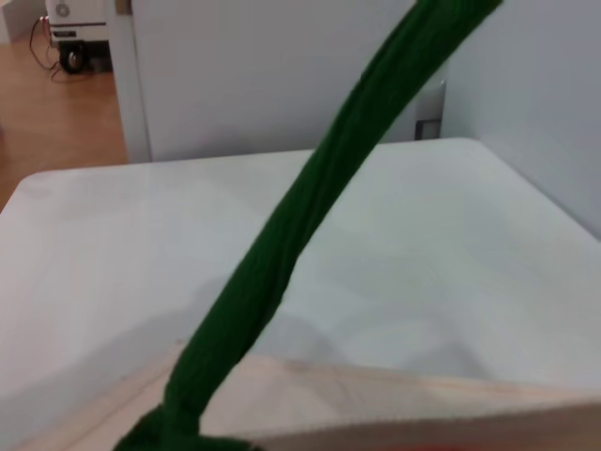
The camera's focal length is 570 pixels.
### Which has more distance from the camera: the spot at pixel (385, 215) or the spot at pixel (485, 151)? Use a full sentence.
Of the spot at pixel (485, 151) and the spot at pixel (385, 215), the one with the larger depth is the spot at pixel (485, 151).

### Which of these two is further from the camera: the spot at pixel (531, 97), the spot at pixel (88, 275)? Use a full sentence.
Comparing the spot at pixel (88, 275) and the spot at pixel (531, 97), the more distant object is the spot at pixel (531, 97).

### Work out whether the spot at pixel (503, 130) or the spot at pixel (57, 149) is the more distant one. Use a full sentence.
Ranking the spot at pixel (503, 130) and the spot at pixel (57, 149) by depth, the farther comes out as the spot at pixel (57, 149).

### Please determine how far apart the spot at pixel (503, 130) and the spot at pixel (138, 195) are. Use a full sentence.
A string stretched from the spot at pixel (503, 130) to the spot at pixel (138, 195) would measure 494mm.

